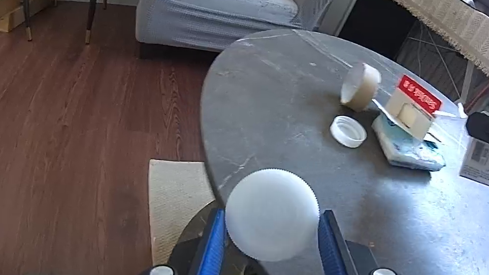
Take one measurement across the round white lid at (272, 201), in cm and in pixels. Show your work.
Actual size ≈ 3.8 cm
Edge pixels: (272, 168), (272, 261)
Apparent size = 261 - 168 = 93 px
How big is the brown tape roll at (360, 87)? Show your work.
Actual size ≈ 4.6 cm
Edge pixels: (349, 108), (370, 65)
Apparent size = √((370 - 349)² + (108 - 65)²) = 48 px
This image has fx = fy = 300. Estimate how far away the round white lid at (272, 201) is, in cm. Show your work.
Distance from the camera = focal length · actual size / apparent size = 300 · 3.8 / 93 = 12.3 cm
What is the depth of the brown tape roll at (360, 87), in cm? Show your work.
Distance from the camera = focal length · actual size / apparent size = 300 · 4.6 / 48 = 28.8 cm
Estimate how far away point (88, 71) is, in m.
0.951
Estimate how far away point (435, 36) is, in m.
1.498
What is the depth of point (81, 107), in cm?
82.8
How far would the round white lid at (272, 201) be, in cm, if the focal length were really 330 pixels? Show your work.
Distance from the camera = focal length · actual size / apparent size = 330 · 3.8 / 93 = 13.5 cm
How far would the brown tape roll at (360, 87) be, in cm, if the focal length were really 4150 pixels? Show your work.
Distance from the camera = focal length · actual size / apparent size = 4150 · 4.6 / 48 = 397.7 cm
